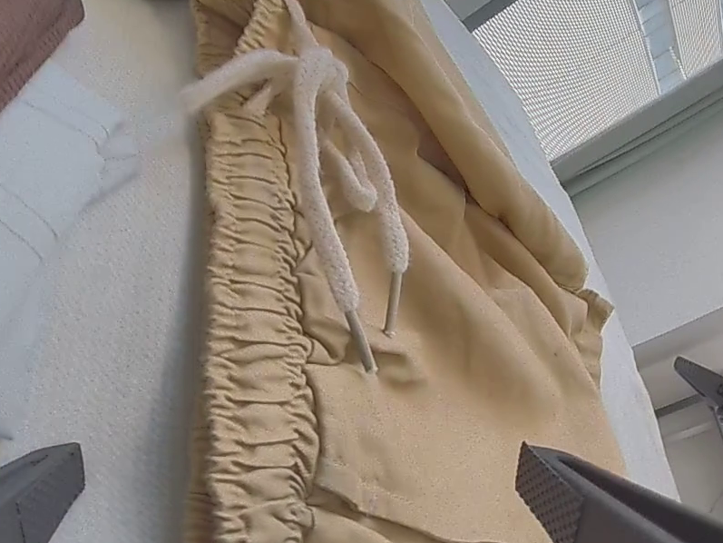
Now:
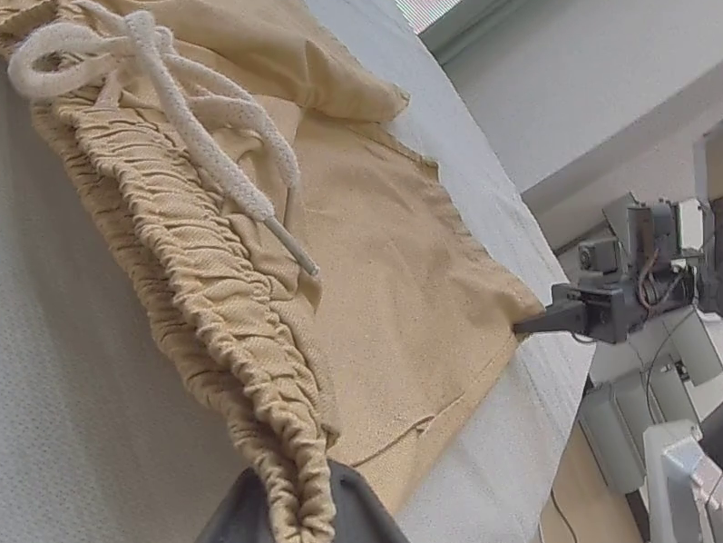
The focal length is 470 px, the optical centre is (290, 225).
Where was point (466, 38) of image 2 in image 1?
[593, 177]
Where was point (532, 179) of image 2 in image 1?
[640, 336]
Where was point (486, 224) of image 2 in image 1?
[626, 419]
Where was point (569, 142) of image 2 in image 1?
[685, 302]
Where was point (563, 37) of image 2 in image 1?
[694, 189]
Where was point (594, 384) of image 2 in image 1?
out of view
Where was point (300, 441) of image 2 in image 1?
on the gripper
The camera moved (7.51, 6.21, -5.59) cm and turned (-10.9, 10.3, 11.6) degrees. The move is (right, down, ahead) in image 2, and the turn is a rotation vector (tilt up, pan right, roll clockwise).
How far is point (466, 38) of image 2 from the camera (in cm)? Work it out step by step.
In image 1: (593, 177)
Lens distortion: too large to triangulate
Estimated depth ≈ 209.9 cm
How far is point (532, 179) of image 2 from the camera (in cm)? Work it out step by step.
In image 1: (640, 336)
Lens distortion: too large to triangulate
Estimated depth ≈ 199.3 cm
